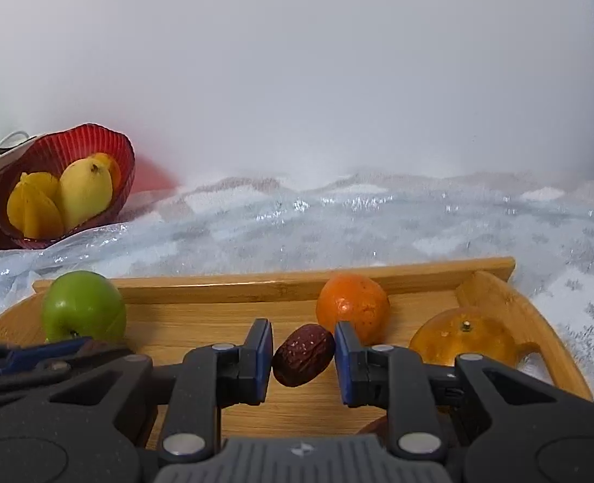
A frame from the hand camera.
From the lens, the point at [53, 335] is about 212 mm away.
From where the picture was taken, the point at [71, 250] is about 376 mm away.
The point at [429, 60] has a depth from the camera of 476 mm.
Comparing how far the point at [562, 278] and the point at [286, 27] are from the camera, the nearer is the point at [562, 278].
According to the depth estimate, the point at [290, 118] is 546 mm from the camera.
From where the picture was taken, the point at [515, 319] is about 189 mm away.
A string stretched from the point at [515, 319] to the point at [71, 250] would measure 399 mm.
